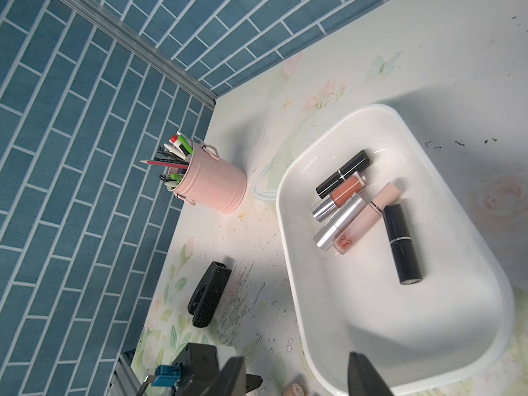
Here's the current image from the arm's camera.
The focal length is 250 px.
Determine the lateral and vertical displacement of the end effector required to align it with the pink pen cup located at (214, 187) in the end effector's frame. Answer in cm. left 14.0 cm, down 6.6 cm
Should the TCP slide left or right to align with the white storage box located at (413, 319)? right
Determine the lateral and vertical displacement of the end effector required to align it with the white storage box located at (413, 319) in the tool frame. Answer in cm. right 11.5 cm, down 9.6 cm
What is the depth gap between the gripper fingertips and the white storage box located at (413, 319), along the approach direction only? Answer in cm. 11.3 cm
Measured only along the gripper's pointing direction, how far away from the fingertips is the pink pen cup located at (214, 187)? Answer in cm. 37.6 cm
